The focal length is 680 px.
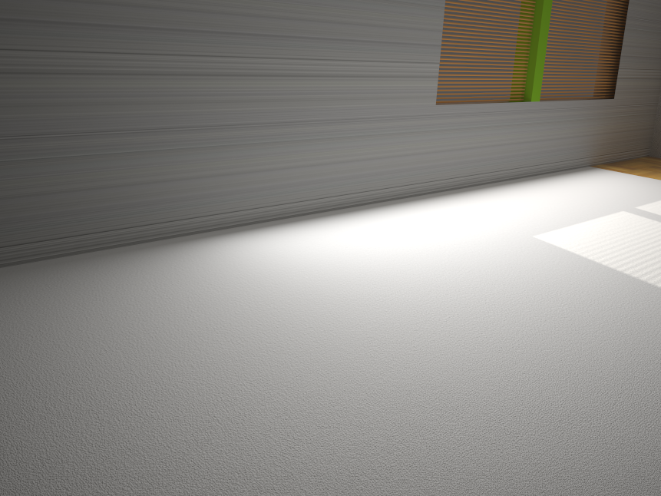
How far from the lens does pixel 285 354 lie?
2.45 metres

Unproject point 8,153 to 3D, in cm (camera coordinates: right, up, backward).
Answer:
(-141, 41, -300)

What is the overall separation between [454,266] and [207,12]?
182 cm

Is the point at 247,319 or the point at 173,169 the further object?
the point at 173,169

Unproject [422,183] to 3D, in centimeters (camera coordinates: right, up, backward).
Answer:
(68, 47, -497)

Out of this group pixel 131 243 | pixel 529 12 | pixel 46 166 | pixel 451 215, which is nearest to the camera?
pixel 46 166

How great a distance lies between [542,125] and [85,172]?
13.4 ft

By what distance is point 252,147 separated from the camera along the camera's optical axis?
3.86m

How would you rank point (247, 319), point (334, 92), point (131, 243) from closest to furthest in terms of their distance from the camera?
point (247, 319), point (131, 243), point (334, 92)

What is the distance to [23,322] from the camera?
8.48ft

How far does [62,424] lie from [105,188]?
162 centimetres

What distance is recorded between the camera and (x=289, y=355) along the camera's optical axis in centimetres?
244

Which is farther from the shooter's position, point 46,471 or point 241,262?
point 241,262

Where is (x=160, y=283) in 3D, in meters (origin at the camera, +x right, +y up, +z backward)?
(-0.75, -0.16, -3.03)

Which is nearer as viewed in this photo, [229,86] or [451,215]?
[229,86]

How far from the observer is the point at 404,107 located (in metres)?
4.63

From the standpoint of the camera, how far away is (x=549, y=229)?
4.27m

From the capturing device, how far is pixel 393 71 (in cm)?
446

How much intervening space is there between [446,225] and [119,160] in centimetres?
199

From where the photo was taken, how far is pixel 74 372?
2254 millimetres

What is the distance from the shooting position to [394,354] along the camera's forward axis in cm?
249

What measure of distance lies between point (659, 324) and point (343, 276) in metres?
1.41

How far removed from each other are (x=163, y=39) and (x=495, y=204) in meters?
2.62
